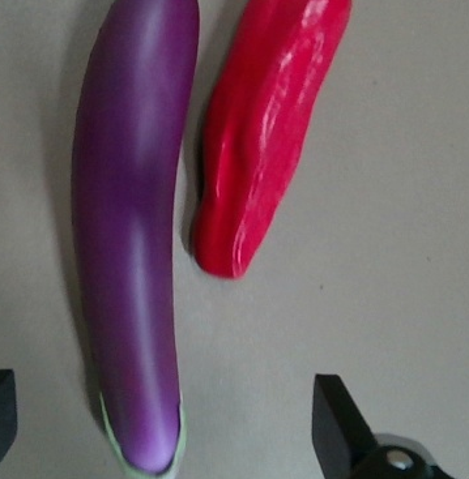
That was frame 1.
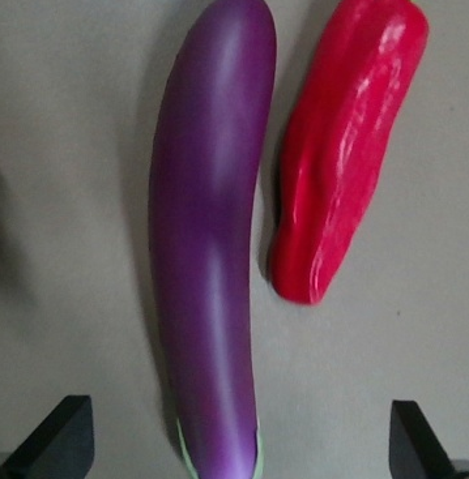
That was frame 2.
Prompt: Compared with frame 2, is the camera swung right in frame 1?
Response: yes

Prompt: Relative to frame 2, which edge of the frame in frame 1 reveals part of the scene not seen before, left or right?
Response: right

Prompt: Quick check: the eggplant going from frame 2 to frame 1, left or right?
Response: left

